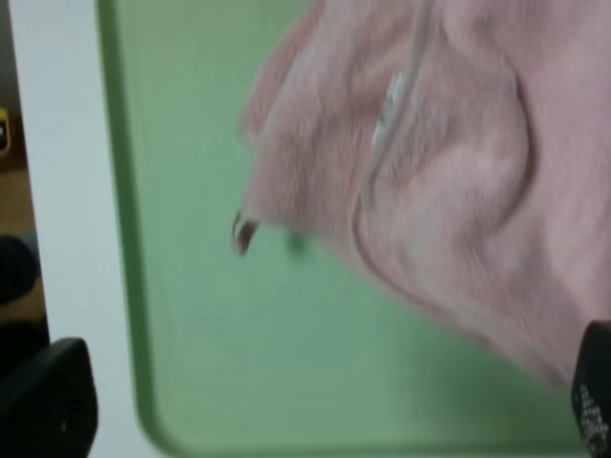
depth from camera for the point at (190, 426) Estimated at 319 mm.
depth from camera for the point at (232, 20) Estimated at 312 mm.
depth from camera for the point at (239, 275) Estimated at 312 mm.
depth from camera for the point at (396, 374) Estimated at 293 mm.
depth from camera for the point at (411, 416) Estimated at 292 mm.
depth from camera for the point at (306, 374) Estimated at 304 mm.
